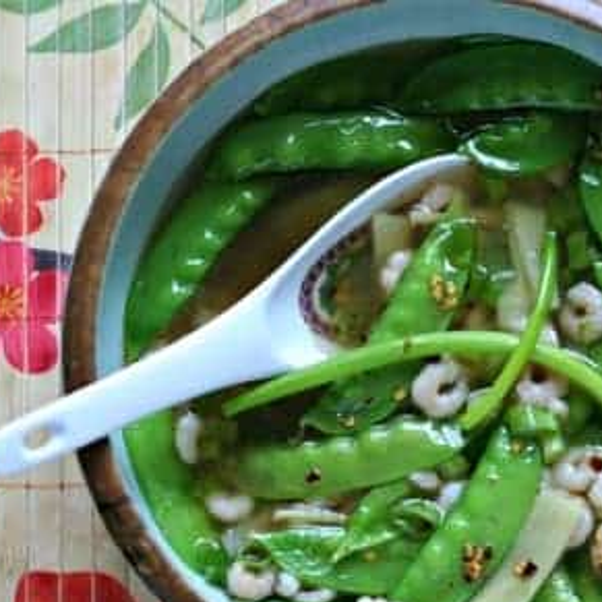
Estimate the real-world distance between the green vegetable at (435, 348) and the soup at (460, 363).
1.2 cm
Is distance camera to the green vegetable at (435, 348) smaller than 200 cm? Answer yes or no.
yes
So how far away from us is the soup at (460, 363) in this picture?
84.3 cm
Point (478, 540) is how far from the camera?
83.3 cm
Tell me the distance from the camera to point (89, 385).
79.2 cm
Along the viewing direction, how far away is point (160, 67)?
89.1 cm
